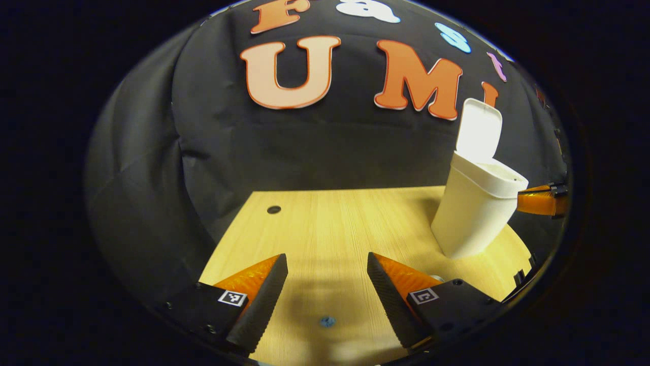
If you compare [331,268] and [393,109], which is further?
[393,109]

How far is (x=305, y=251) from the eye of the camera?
0.34 m

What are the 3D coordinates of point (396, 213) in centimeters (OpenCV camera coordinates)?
(21.8, 9.3, 45.2)

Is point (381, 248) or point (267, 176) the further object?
point (267, 176)

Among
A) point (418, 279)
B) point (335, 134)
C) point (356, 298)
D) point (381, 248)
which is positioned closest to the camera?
point (418, 279)

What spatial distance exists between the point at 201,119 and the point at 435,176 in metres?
0.83

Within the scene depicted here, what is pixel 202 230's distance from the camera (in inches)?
17.17

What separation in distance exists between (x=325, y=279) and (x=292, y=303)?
8.6cm

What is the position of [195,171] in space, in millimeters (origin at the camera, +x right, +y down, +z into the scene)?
(-424, -55, 409)

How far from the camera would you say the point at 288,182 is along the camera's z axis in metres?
0.56

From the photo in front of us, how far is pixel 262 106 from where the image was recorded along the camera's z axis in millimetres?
381

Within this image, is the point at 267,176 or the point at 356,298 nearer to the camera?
the point at 356,298

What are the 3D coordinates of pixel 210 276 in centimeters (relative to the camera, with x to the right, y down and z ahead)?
(-25.2, 22.7, 24.1)

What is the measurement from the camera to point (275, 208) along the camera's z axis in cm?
49.2

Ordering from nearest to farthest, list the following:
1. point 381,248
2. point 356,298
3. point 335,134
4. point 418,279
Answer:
point 418,279 → point 356,298 → point 381,248 → point 335,134

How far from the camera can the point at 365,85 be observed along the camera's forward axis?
0.37m

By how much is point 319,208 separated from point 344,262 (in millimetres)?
219

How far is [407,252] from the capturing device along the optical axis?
12.24 inches

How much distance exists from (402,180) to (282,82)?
0.54 m

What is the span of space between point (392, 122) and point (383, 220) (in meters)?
0.34

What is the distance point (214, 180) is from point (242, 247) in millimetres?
291

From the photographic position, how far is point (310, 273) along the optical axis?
28.3 cm

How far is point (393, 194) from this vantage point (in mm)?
547
